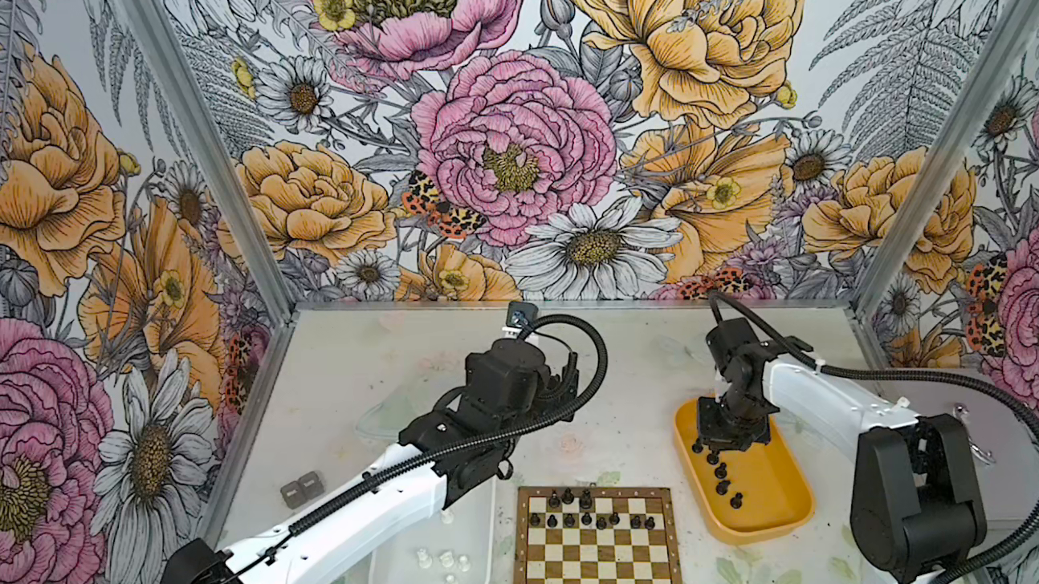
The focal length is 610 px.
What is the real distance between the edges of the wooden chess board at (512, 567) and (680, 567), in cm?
24.1
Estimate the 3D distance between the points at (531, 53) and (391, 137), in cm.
27.0
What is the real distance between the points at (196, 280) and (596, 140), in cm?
69.2
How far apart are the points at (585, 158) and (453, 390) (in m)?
0.584
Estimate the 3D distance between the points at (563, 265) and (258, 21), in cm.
63.7
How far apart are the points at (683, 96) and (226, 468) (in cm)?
98.6
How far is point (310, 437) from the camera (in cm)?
105.2
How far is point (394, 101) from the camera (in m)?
0.964
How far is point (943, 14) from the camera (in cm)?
87.5
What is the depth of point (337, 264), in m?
1.210
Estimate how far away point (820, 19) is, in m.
0.880
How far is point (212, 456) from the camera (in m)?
1.025
